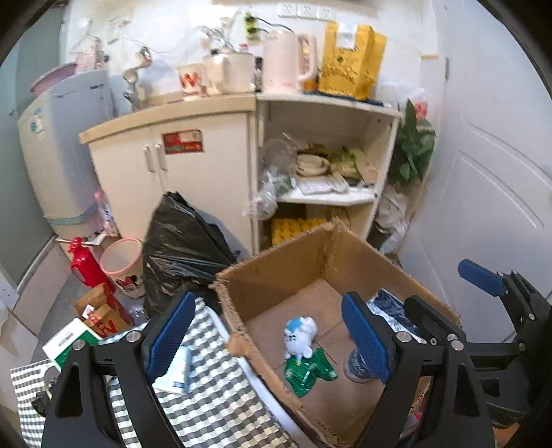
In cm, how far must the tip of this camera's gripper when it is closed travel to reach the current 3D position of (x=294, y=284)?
26.1

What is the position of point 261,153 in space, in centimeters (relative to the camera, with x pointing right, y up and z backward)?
(-2.2, 27.9, -67.8)

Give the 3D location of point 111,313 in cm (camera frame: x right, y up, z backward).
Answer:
(-57.8, -28.6, -59.5)

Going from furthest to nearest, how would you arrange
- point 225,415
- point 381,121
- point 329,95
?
point 381,121 → point 329,95 → point 225,415

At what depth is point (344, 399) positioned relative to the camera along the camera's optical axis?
0.792 feet

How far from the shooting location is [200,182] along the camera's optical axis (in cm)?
69.4

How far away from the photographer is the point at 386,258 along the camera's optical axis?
0.280 meters

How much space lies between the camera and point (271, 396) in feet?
0.733

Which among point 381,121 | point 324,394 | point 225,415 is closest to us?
point 225,415

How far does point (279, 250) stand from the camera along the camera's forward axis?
0.301 metres

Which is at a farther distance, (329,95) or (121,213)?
(121,213)

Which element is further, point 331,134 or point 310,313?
point 331,134

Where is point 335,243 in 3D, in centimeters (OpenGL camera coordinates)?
(11.7, -1.2, -35.9)

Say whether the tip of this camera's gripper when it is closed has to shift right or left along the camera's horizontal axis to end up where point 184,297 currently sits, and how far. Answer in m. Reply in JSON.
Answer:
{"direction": "left", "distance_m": 0.043}

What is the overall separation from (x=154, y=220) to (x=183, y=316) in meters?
0.709

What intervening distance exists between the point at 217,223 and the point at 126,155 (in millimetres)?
454

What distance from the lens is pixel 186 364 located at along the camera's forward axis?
242 mm

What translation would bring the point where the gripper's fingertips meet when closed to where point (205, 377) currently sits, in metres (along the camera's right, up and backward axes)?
(-0.087, -0.161, -0.110)

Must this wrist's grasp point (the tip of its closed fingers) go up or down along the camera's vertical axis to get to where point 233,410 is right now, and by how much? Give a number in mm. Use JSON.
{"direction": "down", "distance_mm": 189}

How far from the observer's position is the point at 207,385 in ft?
0.757

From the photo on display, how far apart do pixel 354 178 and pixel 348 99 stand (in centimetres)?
35.6

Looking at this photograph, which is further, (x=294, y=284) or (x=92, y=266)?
(x=92, y=266)

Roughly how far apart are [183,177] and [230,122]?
259mm

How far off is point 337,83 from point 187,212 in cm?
69.1

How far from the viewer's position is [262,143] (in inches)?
24.95

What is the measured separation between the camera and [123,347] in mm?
63

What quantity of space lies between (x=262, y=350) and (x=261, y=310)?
0.073 m
